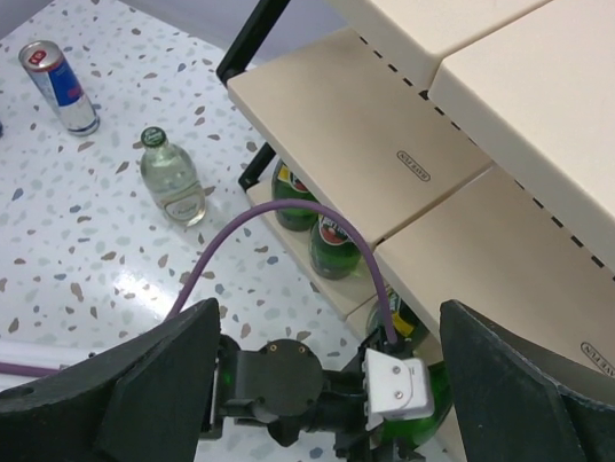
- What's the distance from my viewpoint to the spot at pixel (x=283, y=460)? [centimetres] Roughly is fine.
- Roughly 51 centimeters
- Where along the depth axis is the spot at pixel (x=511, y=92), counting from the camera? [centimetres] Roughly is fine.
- Roughly 19 centimeters
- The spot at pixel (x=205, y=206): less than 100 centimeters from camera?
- Yep
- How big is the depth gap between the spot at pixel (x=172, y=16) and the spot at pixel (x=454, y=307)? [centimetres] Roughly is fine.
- Roughly 72 centimeters
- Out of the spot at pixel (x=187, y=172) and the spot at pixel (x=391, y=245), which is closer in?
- The spot at pixel (x=391, y=245)
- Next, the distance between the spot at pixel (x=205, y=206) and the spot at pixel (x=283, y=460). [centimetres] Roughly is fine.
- Roughly 34 centimeters
